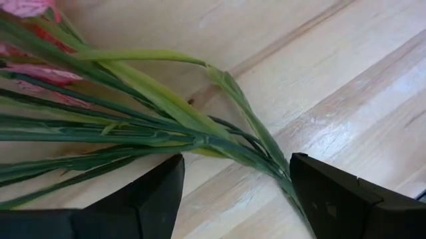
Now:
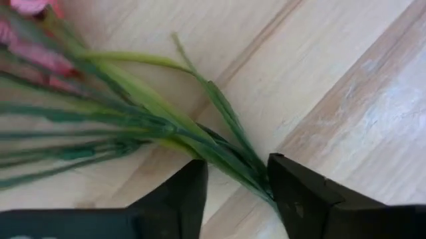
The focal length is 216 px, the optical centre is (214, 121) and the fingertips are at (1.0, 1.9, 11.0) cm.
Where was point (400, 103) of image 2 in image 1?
[366, 120]
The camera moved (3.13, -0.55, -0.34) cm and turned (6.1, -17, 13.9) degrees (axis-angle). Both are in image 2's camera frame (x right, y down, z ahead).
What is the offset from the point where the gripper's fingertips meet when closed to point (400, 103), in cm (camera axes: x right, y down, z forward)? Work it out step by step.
In image 1: (366, 120)
Lens distortion: small
With the camera's turn undone = (366, 120) rotated by (-6.1, 17, -13.9) degrees = (486, 89)
Shift in x = 486 - 400 = 86 px
Pixels from centre = 486 - 214 = 272 px
Depth = (focal length * move right - pixels from centre * move ahead) / shift = (216 * 3.13 - 272 * (-0.34)) / 86 = (676.08 - (-92.48)) / 86 = 768.56 / 86 = 8.9 cm
Right of the camera = (x - centre x) * depth / focal length = (400 - 214) * 8.9 / 216 = 7.7 cm
Down from the camera = (y - centre y) * depth / focal length = (103 - 121) * 8.9 / 216 = -0.7 cm
From the fingertips = (right, down, depth) - fingertips = (7.7, -0.7, 8.9) - (1.0, 1.9, 11.0) = (6.7, -2.6, -2.1) cm
Would the fingertips close on that exact spot? no
